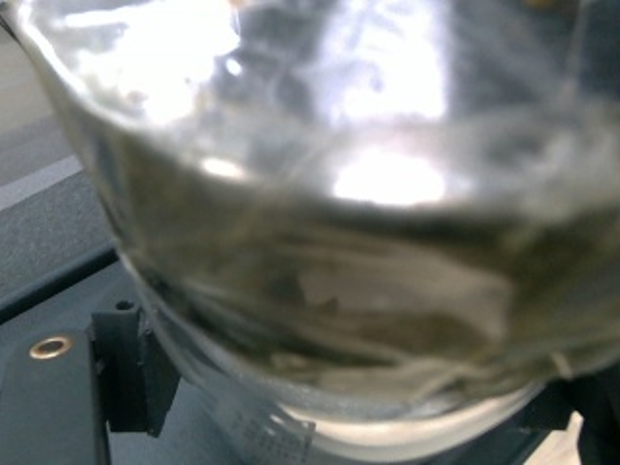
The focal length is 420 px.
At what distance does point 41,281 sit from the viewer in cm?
23.3

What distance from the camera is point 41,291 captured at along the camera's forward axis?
0.233 meters

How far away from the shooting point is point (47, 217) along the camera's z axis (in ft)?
4.423

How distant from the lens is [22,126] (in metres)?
1.561

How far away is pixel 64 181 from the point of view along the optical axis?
1451mm

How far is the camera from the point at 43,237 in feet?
4.266

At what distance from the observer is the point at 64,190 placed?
4.670ft

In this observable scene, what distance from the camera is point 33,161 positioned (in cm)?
150.0
